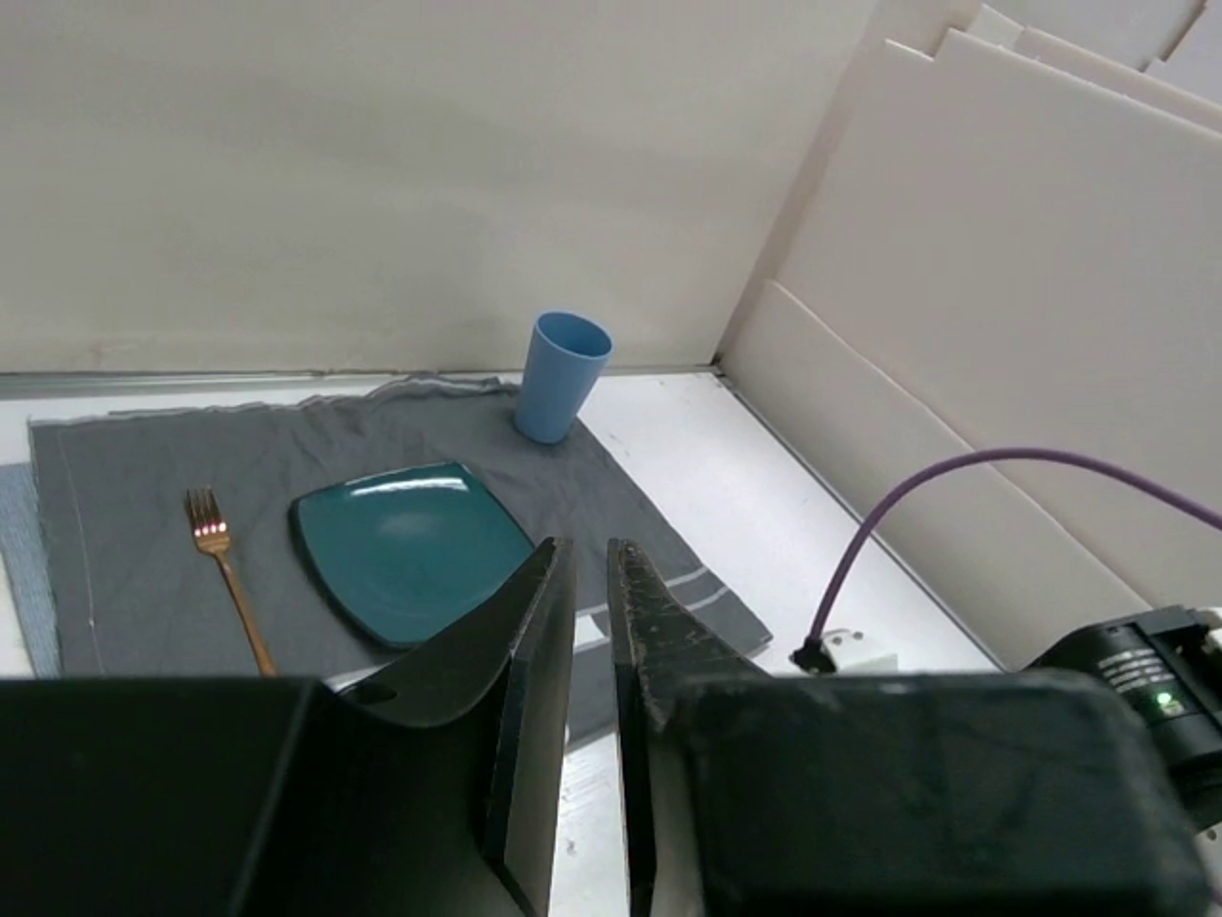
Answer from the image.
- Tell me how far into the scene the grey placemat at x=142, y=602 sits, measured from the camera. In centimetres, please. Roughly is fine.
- 51 cm
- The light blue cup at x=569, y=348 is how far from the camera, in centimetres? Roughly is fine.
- 82 cm
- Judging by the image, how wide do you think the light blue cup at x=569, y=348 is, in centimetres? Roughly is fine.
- 7 cm
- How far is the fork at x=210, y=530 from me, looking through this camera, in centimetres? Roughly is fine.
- 57 cm
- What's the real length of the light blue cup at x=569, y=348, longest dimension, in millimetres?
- 140 mm
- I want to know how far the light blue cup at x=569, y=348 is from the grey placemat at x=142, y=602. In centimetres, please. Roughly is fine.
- 47 cm
